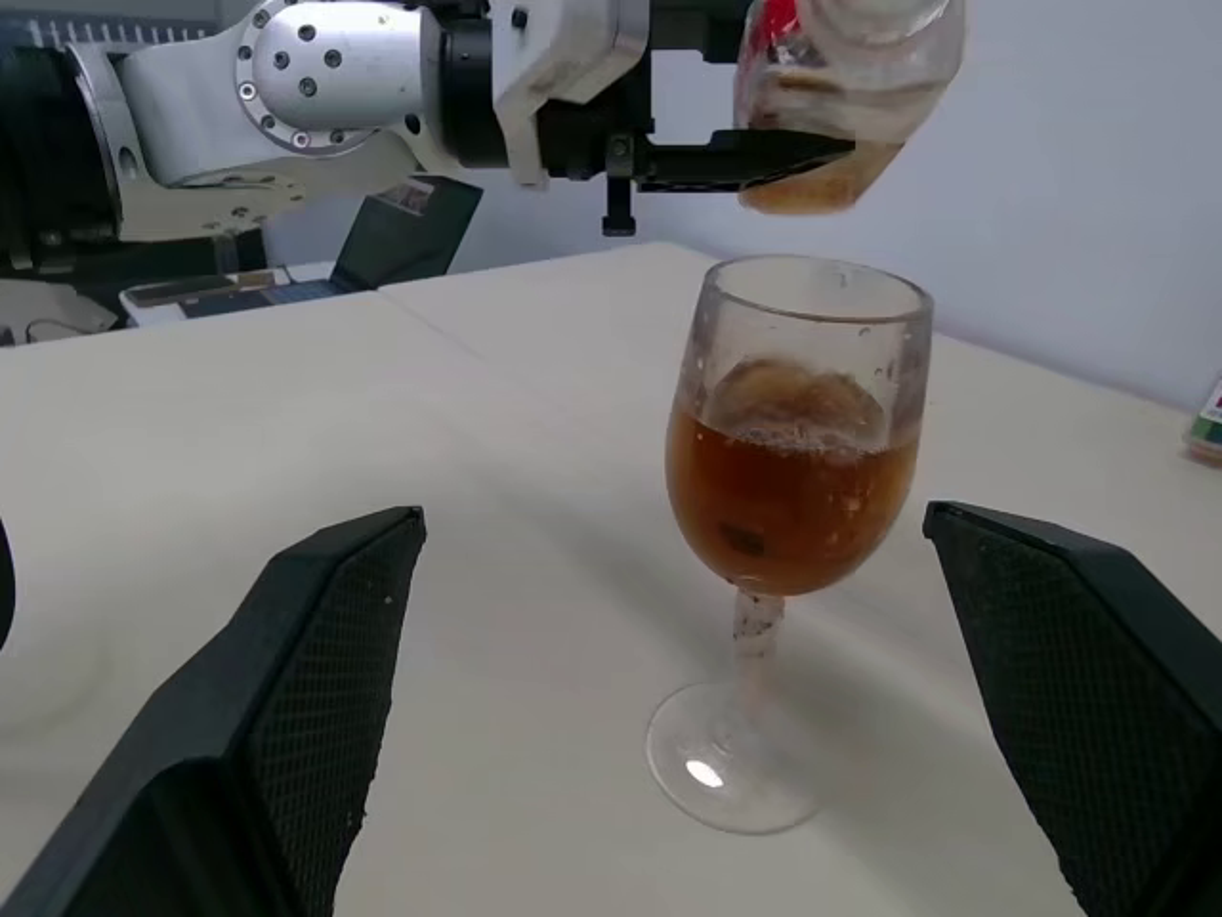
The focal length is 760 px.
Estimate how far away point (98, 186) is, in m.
0.266
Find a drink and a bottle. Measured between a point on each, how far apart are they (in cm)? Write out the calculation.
Drink: at (791, 472), depth ~ 20.4 cm
Bottle: at (860, 71), depth ~ 21.8 cm
Difference in the image plane ~ 11.9 cm
Depth difference = 21.8 - 20.4 = 1.4 cm
Distance = sqrt(difference in the image plane**2 + depth difference**2) = sqrt(11.9**2 + 1.4**2) = 12.0 cm
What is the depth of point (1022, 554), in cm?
8.3
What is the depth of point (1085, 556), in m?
0.076
